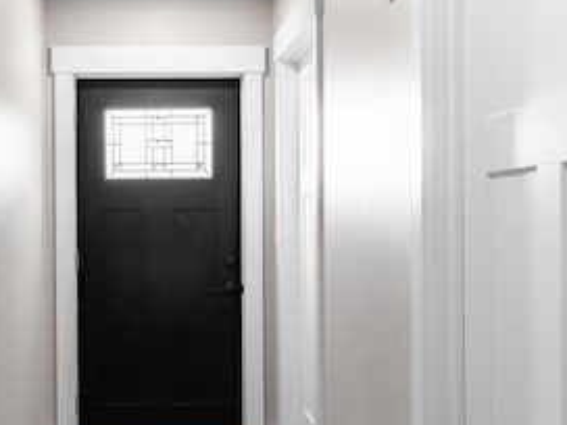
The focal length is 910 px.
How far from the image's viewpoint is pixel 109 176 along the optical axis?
4.57 metres

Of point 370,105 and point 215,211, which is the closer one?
point 370,105

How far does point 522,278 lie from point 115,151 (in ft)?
10.2

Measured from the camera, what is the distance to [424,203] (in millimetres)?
2088

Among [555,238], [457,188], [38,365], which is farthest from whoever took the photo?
[38,365]

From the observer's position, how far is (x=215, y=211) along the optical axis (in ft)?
15.2

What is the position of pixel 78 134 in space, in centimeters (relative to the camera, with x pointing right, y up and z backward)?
(-105, 40, -456)

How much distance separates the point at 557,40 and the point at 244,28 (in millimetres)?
3075

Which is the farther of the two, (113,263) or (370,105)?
(113,263)

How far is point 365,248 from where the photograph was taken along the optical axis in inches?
106

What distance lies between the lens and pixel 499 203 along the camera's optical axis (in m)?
1.90

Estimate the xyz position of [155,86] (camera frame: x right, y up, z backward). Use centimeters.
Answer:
(-66, 64, -460)

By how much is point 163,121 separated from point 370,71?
84.3 inches

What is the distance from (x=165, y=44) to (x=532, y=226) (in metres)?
3.08

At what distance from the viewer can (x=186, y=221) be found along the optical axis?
15.1 ft

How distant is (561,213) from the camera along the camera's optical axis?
5.34 ft

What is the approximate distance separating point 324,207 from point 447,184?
1.25 meters

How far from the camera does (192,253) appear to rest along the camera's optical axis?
182 inches

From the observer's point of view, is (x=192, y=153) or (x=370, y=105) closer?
(x=370, y=105)

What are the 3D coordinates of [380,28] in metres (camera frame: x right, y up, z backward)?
(0.25, 0.50, -2.52)

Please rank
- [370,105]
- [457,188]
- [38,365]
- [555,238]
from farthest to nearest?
[38,365] → [370,105] → [457,188] → [555,238]

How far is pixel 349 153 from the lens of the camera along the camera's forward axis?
290 cm

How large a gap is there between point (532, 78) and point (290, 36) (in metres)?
2.28
